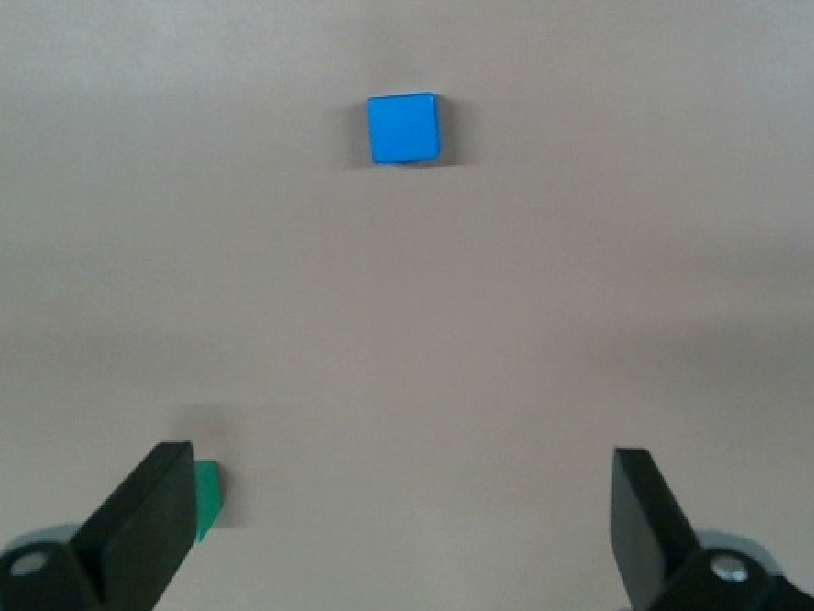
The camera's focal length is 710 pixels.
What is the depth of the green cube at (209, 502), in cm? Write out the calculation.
True size ≈ 5.7 cm
Opposite edges: (209, 461), (209, 533)
Size in the image = 533 - 461 = 72 px
Distance from the camera = focal length · true size / size in the image = 710 · 5.7 / 72 = 56.2 cm
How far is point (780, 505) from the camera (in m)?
0.608
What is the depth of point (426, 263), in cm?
58.8
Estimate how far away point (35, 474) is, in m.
0.630
